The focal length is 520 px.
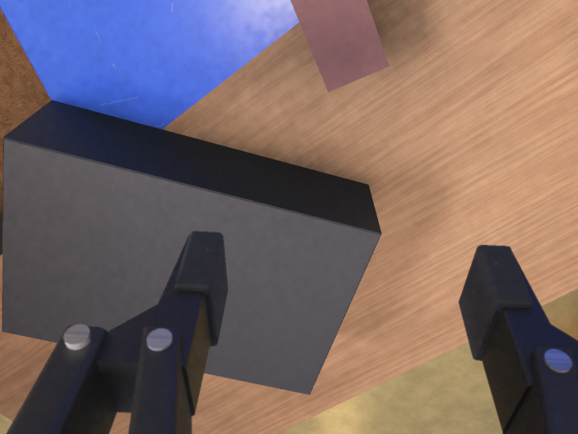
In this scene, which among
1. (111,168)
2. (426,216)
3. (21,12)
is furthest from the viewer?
(426,216)

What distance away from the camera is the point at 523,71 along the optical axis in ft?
0.949

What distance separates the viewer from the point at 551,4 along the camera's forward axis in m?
0.271

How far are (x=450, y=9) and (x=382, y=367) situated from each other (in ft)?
0.869

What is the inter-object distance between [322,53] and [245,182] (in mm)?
78

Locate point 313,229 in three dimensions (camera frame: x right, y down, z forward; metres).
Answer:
(0.013, 0.007, 0.274)

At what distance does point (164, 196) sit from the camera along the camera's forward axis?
0.265 metres

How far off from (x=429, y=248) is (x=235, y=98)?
0.164 meters

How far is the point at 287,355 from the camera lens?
12.62 inches

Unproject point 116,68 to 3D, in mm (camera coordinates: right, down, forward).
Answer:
(-97, -84, 292)

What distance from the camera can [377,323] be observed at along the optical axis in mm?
384

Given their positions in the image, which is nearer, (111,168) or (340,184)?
(111,168)

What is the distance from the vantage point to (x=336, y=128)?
1.009ft

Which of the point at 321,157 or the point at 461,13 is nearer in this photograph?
the point at 461,13

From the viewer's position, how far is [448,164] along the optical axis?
319mm

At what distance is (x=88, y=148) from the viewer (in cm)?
26.4

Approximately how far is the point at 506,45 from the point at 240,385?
311 mm
